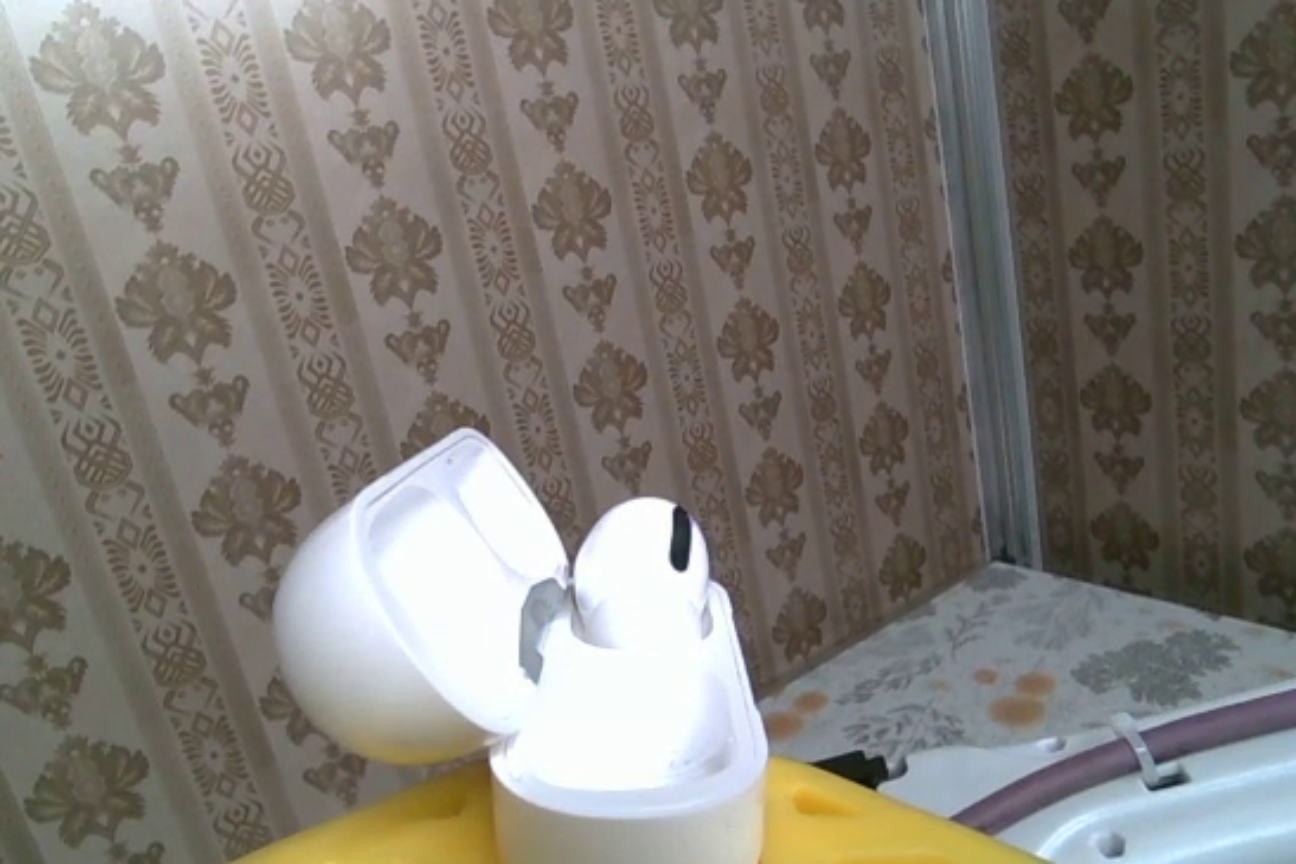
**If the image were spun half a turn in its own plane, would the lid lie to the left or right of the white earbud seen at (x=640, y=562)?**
right

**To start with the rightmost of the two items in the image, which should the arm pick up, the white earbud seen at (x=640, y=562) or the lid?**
the white earbud

